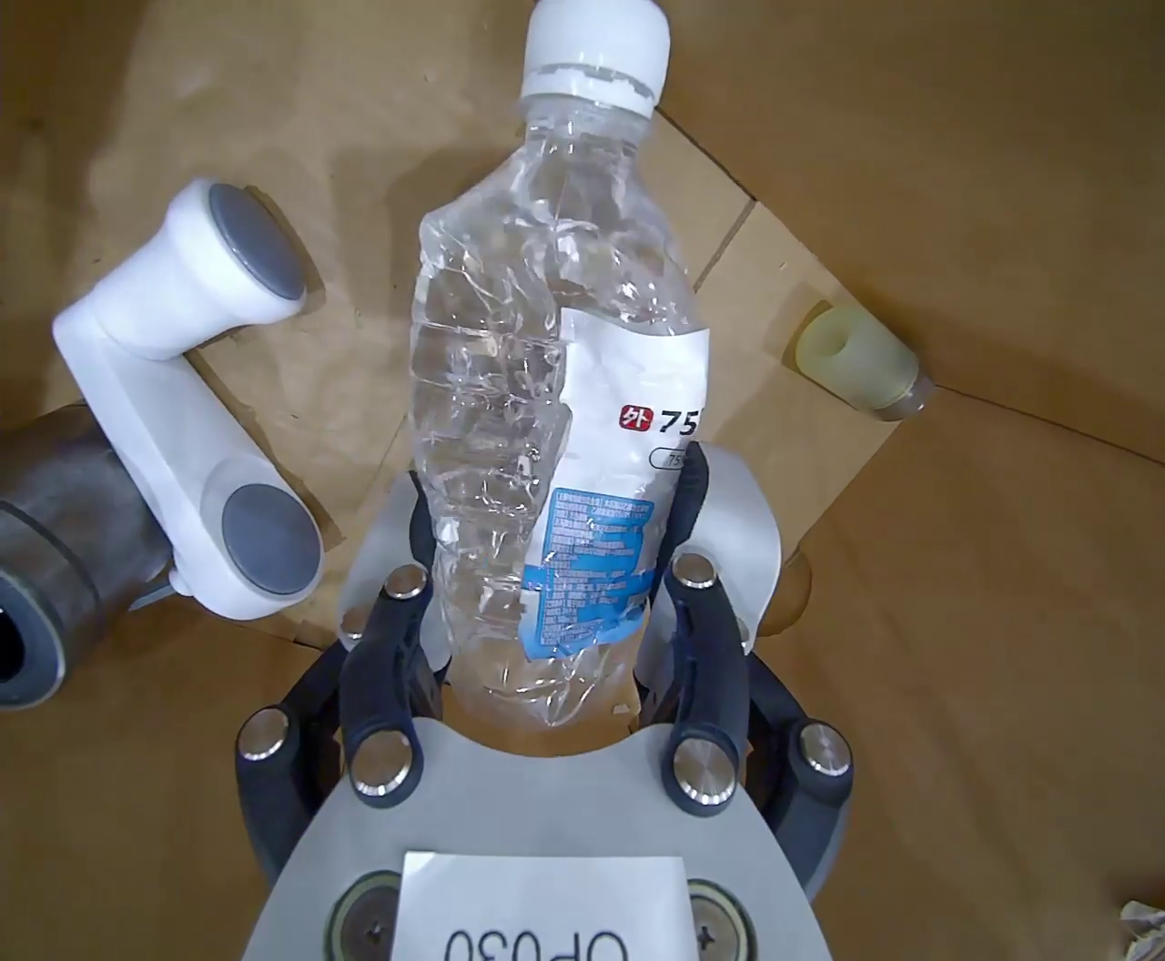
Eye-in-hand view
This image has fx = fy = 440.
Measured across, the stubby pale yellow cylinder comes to 2.7 cm.
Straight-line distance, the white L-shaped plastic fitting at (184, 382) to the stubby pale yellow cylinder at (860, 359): 19.9 cm.
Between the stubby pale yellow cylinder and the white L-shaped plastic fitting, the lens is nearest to the white L-shaped plastic fitting.
